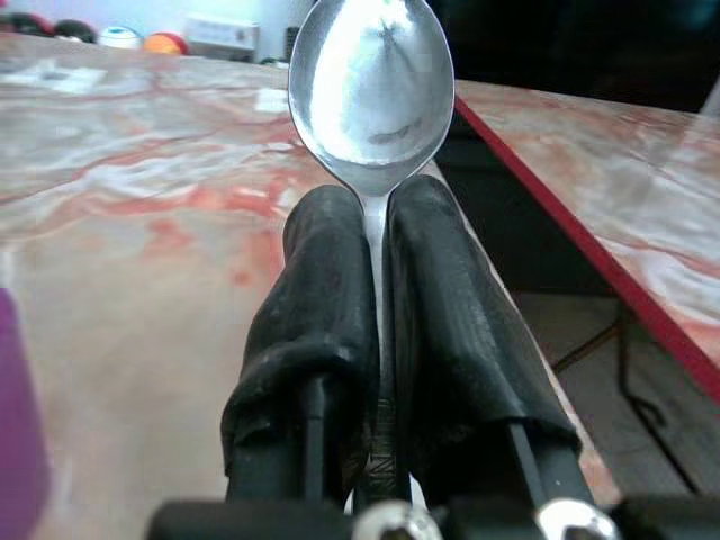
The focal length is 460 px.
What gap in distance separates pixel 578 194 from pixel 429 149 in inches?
14.42

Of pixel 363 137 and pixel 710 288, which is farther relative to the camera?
pixel 710 288

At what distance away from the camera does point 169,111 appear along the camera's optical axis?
1.440 ft

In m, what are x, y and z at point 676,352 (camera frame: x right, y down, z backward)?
(0.198, 0.054, -0.280)

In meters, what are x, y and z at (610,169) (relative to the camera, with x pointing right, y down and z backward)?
(0.271, -0.108, -0.488)

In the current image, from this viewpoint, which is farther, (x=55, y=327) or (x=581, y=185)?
(x=581, y=185)

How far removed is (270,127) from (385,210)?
0.381 m

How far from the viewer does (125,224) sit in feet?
0.890

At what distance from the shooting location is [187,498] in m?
0.147

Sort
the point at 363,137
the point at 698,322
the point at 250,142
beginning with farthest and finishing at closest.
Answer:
1. the point at 250,142
2. the point at 698,322
3. the point at 363,137

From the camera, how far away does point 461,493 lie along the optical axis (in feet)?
0.240

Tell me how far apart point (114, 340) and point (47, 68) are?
475 mm

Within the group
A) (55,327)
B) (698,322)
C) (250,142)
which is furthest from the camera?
(250,142)

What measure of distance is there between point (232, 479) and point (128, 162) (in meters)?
0.334

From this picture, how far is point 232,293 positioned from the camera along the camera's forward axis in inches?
9.11

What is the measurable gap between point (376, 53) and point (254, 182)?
0.241 metres

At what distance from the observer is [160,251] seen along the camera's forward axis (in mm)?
253

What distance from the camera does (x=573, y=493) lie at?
64 millimetres

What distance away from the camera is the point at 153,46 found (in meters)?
0.915

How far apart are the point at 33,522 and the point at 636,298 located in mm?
348

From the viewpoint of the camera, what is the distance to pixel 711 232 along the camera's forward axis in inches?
15.23

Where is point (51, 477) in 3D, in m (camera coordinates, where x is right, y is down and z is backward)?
(-0.104, 0.070, -0.147)

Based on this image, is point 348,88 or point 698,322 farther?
point 698,322
